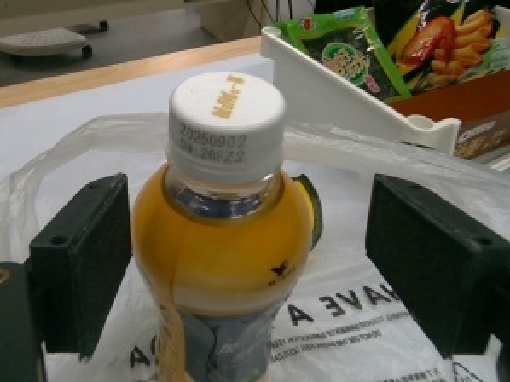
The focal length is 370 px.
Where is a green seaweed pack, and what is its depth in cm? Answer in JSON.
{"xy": [336, 36], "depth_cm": 36.9}
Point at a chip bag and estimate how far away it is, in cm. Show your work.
Pixel: (439, 29)
Opposite edges: (379, 35), (496, 21)
Apparent span = √((496 - 379)² + (35 - 21)²) = 118 px
True span ≈ 11.6 cm
Depth = focal length × true span / apparent span = 370 × 11.6 / 118 = 36.4 cm
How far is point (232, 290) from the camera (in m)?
0.104
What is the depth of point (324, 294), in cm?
23.7
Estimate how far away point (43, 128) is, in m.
0.367
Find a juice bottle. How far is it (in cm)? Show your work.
Pixel: (224, 231)
Opposite edges: (132, 229), (311, 223)
Apparent span = √((311 - 132)² + (229 - 223)²) = 179 px
True span ≈ 4.6 cm
Depth = focal length × true span / apparent span = 370 × 4.6 / 179 = 9.5 cm
